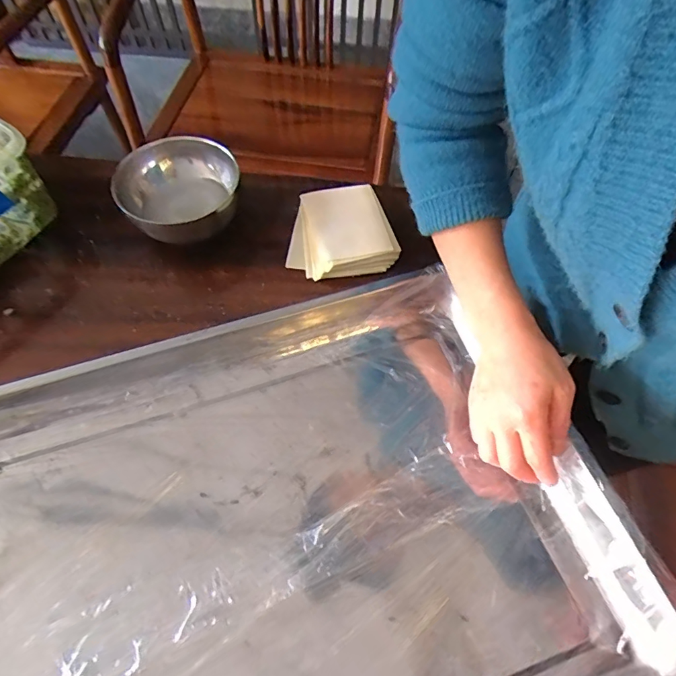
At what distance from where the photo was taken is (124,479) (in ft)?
1.26

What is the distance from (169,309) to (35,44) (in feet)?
7.44

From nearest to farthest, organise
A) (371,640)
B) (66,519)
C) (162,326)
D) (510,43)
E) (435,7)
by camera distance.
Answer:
1. (510,43)
2. (435,7)
3. (371,640)
4. (66,519)
5. (162,326)

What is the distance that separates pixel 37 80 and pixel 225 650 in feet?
4.84

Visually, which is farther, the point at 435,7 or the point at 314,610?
the point at 314,610

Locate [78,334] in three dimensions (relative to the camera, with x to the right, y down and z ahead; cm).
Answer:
(-27.2, -0.3, 45.6)

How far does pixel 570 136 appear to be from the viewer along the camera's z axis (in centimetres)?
21.2

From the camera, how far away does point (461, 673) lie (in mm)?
323

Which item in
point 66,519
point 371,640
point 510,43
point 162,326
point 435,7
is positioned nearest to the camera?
point 510,43

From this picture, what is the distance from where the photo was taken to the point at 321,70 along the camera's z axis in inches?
50.01

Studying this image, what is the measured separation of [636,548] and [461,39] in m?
0.38

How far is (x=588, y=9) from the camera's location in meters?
0.19

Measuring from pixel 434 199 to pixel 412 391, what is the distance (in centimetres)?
18.3

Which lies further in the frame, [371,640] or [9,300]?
[9,300]

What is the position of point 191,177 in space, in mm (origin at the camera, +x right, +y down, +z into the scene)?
(-180, -197, 536)

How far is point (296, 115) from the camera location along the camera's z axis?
1.42 meters

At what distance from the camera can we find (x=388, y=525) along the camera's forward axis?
365mm

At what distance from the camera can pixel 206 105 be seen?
47.24 inches

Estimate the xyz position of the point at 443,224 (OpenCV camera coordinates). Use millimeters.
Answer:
(88, -95, 364)

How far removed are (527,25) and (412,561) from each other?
1.186 ft

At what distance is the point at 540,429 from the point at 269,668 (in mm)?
268

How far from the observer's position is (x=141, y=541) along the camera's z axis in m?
0.36
